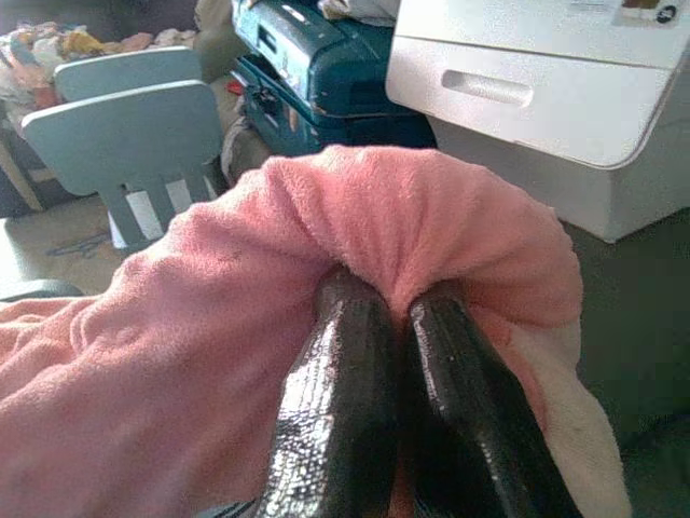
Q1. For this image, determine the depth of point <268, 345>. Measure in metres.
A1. approximately 0.101 meters

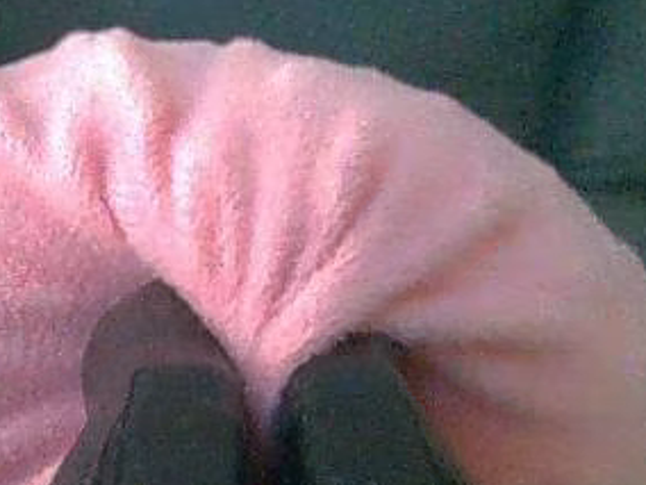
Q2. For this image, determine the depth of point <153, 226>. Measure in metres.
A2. approximately 0.099 meters

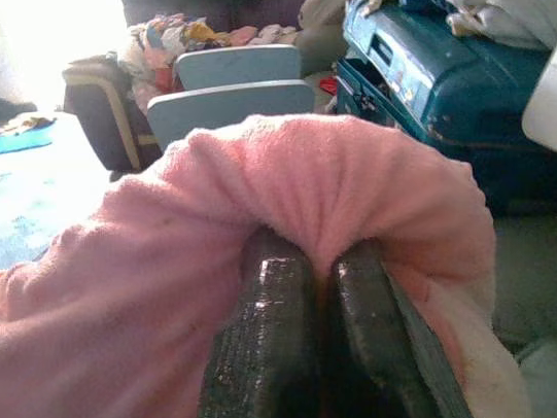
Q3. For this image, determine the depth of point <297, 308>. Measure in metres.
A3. approximately 0.065 meters

